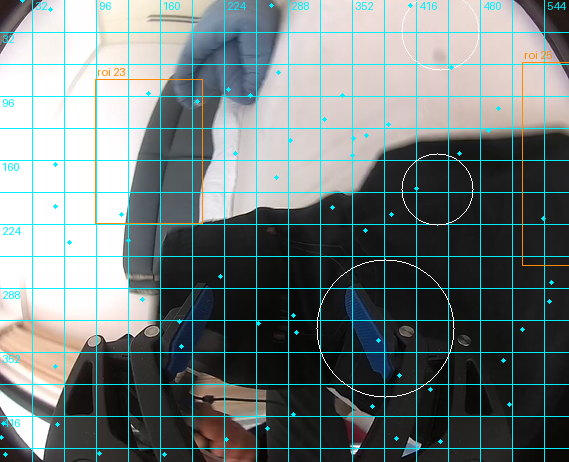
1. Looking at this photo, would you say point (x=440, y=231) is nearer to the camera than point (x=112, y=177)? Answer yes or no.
Yes.
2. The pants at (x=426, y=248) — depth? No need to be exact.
Roughly 0.14 m.
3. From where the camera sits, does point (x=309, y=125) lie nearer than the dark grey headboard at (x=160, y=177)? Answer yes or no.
Yes.
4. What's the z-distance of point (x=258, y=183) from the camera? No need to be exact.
Roughly 0.68 m.
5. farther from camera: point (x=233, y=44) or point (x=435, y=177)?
Point (x=233, y=44).
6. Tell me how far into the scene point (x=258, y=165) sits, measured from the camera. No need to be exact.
Roughly 0.70 m.
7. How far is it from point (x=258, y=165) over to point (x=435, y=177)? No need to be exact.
Roughly 0.61 m.
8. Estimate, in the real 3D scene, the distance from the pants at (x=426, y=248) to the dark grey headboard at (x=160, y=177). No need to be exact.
Roughly 1.73 m.
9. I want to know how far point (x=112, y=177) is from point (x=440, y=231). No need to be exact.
Roughly 2.14 m.
